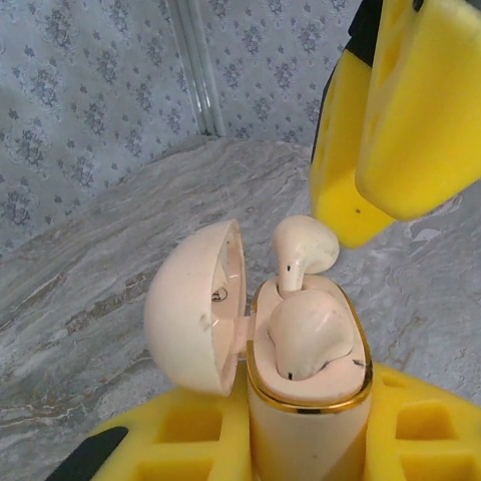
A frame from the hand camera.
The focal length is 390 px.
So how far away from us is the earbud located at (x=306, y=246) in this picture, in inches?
It's roughly 3.4 in from the lens.

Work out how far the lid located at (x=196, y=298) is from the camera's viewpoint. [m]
That's 0.067 m.

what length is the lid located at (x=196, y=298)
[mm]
My estimate is 30 mm.

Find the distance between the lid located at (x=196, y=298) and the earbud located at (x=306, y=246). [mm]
28 mm or so.

